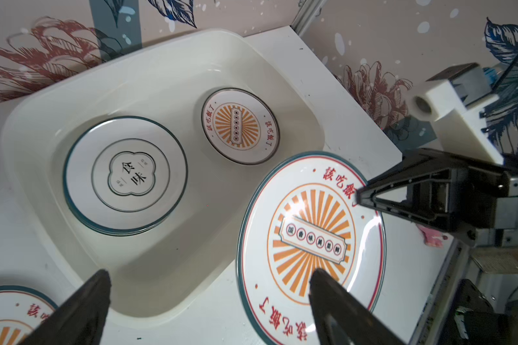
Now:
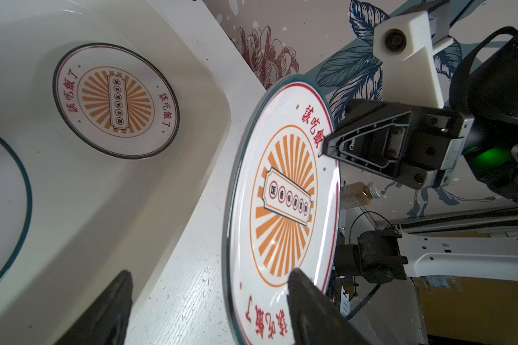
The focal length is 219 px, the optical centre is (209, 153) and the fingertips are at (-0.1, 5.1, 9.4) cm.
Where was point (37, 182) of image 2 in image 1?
[188, 169]
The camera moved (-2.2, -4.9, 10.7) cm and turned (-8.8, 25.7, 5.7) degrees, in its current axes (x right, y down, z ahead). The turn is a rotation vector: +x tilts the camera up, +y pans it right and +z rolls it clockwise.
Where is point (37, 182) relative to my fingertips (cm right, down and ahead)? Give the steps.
In image 1: (188, 169)
Lens distortion: small
With the camera's turn undone = (188, 169) rotated by (8.8, -25.7, -5.7) degrees = (77, 142)
Parallax in x = 77 - 37 = 40 px
Pixels from centre = 77 - 209 = -132 px
Depth = (focal length * move right - pixels from centre * move ahead) / parallax = (219 * (-2.2) - (-132) * 10.7) / 40 = (-481.8 - (-1412.4)) / 40 = 930.6 / 40 = 23.3 cm
Right of the camera ~ -18.4 cm
Down from the camera ~ 2.9 cm
From the fingertips = (right, down, depth) - fingertips = (-18.4, 2.9, 23.3) - (-0.1, 5.1, 9.4) = (-18.3, -2.2, 13.9) cm
Between the fingers? no
